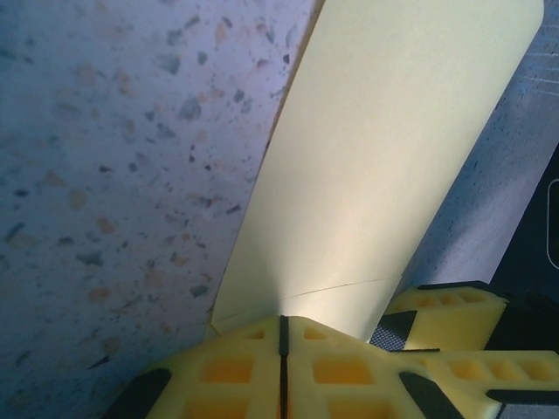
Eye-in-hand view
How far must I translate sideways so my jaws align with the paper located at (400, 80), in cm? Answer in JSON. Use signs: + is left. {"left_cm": -3.1}
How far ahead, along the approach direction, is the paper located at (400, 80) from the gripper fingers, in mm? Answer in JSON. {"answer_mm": 29}
